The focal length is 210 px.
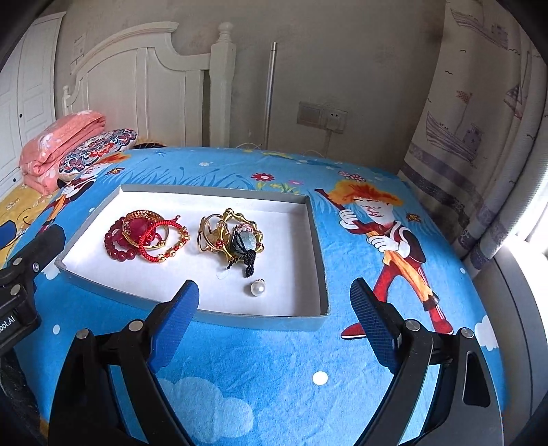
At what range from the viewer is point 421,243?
279mm

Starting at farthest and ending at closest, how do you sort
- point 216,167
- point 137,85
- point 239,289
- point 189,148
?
point 137,85 > point 189,148 > point 216,167 > point 239,289

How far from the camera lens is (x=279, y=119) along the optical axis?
2.385 ft

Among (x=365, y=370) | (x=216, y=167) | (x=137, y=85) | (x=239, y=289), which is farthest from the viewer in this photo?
(x=137, y=85)

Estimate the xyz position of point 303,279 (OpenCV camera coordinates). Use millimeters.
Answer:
(28, 53, 208)

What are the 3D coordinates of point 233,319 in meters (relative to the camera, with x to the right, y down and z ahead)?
(-0.033, 0.072, 0.151)

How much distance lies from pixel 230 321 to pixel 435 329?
21.8 centimetres

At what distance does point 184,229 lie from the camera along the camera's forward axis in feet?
0.783

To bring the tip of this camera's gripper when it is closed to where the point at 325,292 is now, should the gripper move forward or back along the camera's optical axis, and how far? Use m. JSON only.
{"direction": "forward", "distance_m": 0.038}

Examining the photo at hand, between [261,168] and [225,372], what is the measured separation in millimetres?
352

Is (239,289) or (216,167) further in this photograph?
(216,167)

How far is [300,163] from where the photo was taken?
0.447 metres

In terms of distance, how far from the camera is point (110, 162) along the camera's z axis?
37.9 cm

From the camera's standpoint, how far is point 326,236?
0.267 m

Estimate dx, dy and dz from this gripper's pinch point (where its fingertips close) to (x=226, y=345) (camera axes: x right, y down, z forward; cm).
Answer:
(-4.1, 6.1, 2.1)

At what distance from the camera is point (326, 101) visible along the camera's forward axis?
0.645m

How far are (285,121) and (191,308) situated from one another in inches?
30.29

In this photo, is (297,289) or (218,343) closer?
(218,343)

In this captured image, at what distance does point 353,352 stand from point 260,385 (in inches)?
3.32

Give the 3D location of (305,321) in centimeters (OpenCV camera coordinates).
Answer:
(2.3, 7.2, 15.0)

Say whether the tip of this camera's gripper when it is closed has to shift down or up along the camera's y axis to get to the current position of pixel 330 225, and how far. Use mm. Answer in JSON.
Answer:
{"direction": "up", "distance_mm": 38}

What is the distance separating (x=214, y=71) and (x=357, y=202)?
0.678 meters

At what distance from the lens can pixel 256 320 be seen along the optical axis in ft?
0.489

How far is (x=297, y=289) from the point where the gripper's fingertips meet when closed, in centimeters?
7.7

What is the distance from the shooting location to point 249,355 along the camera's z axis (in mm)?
147

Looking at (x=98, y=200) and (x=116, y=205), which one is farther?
(x=98, y=200)

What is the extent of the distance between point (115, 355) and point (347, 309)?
0.632ft
